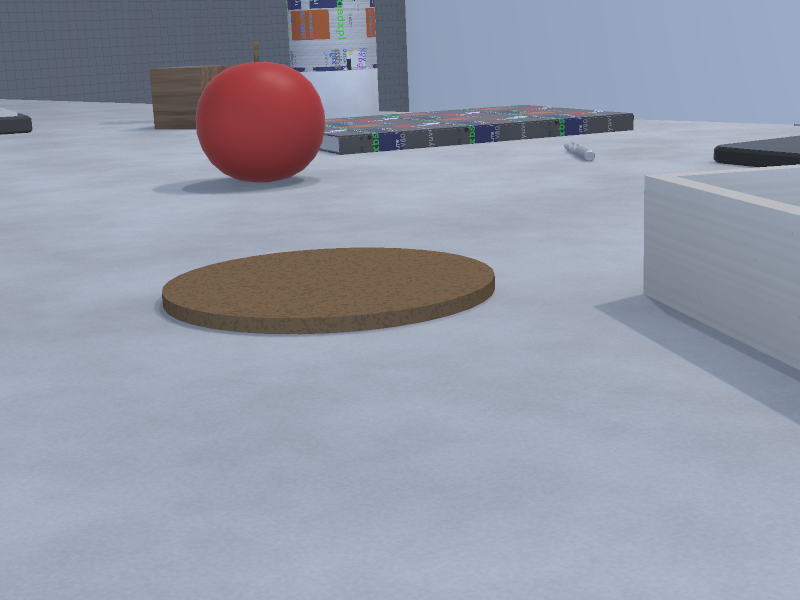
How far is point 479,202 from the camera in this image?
47.9 cm

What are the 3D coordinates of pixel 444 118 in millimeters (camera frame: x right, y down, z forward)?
(30, -124, 792)

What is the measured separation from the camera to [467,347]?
262 mm

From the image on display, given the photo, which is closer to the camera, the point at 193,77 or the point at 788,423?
the point at 788,423

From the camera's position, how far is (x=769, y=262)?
24.2 centimetres

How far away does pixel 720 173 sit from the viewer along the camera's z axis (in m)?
0.298

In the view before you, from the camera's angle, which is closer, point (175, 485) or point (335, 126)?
point (175, 485)

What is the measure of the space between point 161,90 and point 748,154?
0.534 metres

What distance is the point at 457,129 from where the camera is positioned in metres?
0.719

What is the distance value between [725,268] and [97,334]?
15.1 centimetres

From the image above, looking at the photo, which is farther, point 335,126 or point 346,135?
point 335,126

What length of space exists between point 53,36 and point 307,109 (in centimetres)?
391.3

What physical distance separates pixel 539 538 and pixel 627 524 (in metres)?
0.014

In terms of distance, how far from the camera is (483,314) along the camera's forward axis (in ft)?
0.956

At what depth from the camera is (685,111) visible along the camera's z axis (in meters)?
4.516

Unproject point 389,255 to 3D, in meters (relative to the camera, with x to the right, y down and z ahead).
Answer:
(-0.003, -0.014, 0.352)

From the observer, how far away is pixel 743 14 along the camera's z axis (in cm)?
427.4

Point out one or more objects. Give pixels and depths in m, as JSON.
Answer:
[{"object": "book", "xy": [465, 127], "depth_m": 0.722}]
